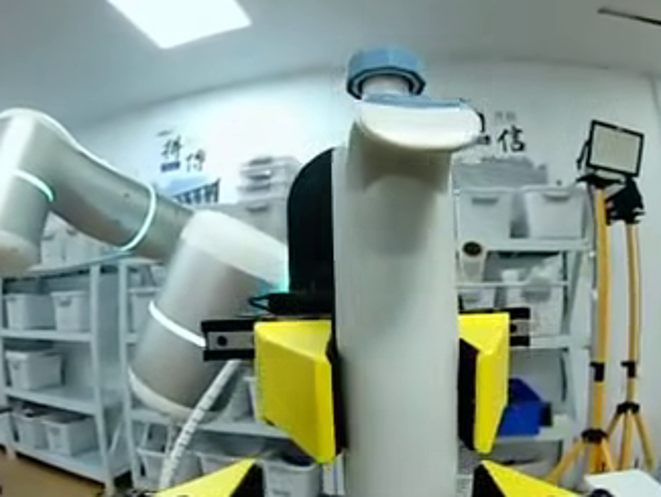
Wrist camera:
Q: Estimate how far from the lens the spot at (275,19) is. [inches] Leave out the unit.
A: 84.6
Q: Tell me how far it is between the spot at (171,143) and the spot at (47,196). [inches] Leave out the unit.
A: 103.9
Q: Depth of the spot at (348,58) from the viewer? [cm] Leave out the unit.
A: 255.9
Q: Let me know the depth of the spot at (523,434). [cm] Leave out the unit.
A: 152.9
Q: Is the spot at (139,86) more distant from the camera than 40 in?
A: Yes.
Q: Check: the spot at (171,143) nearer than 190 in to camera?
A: Yes.
